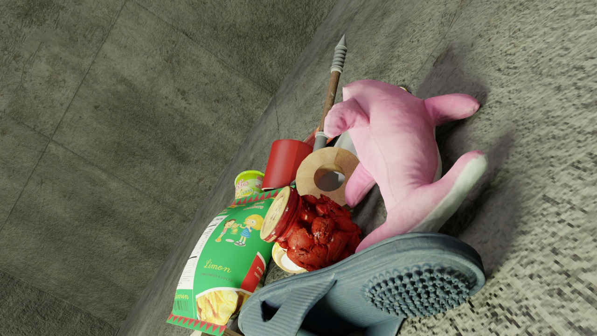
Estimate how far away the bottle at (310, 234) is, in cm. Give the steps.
Endpoints: (274, 199), (353, 254)
Physical size: about 11.6 cm
Size in the image = sqrt((353 - 274)^2 + (254 - 199)^2) = 96 px
Focal length: about 430 px
Depth = focal length * physical size / size in the image = 430 * 11.6 / 96 = 52.0 cm
